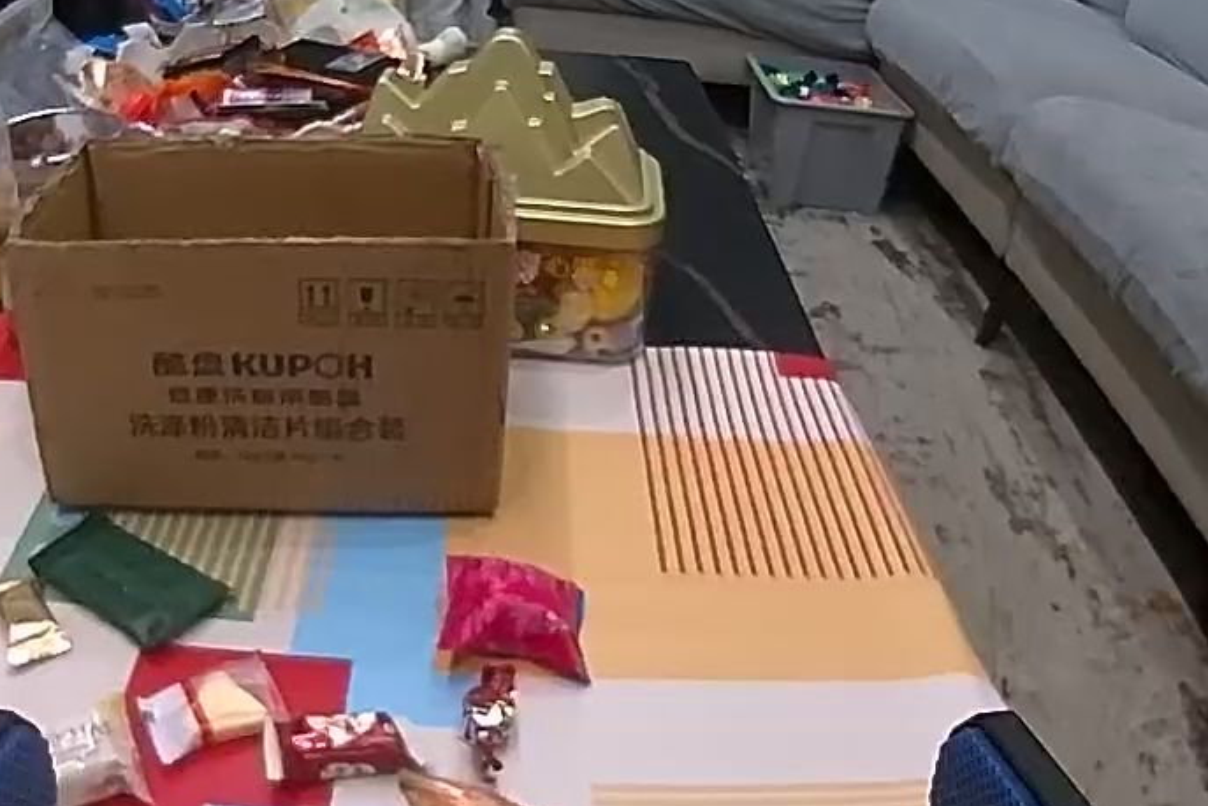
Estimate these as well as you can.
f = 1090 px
Query: Turn this picture through a full turn: is the cardboard box near [259, 322] then on the right or left of it?
Result: Left.
Query: If I flick the cardboard box near [259, 322] sideways toward whichever left-or-right border of the image is farthest, does it go left or right?
Result: Right.
